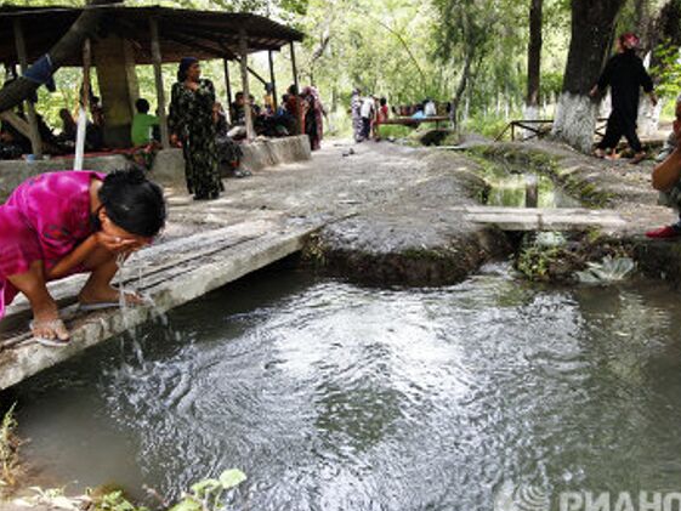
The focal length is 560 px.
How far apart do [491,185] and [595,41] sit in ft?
11.8

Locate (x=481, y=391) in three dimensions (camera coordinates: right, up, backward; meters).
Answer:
(0.77, -0.75, -3.05)

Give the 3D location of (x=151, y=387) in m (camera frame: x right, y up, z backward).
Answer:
(-1.11, -0.78, -3.35)

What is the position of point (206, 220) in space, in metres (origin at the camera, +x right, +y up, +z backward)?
(-1.48, 0.39, -6.32)

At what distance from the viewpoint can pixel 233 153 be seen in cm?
1044

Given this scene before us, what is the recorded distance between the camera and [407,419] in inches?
113

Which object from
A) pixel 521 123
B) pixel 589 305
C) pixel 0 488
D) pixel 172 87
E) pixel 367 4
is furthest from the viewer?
pixel 367 4

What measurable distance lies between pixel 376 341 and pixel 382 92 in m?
33.6

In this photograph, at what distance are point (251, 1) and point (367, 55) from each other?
2144cm

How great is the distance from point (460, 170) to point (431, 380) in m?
6.11

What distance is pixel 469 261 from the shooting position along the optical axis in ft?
16.3

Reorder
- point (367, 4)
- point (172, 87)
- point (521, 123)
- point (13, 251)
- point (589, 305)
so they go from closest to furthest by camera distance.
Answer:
point (13, 251) → point (589, 305) → point (172, 87) → point (521, 123) → point (367, 4)

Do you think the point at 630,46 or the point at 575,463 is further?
the point at 630,46

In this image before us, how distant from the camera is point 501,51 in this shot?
23745mm

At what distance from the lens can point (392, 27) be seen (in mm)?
32818

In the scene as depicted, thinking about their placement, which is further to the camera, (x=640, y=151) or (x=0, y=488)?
(x=640, y=151)

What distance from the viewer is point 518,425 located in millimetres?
2707

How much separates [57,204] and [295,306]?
6.97 ft

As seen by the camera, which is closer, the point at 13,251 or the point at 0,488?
the point at 0,488

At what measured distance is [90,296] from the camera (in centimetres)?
340

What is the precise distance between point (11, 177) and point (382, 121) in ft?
51.8

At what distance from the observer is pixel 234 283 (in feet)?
17.0

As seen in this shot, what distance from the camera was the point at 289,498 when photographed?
233 cm
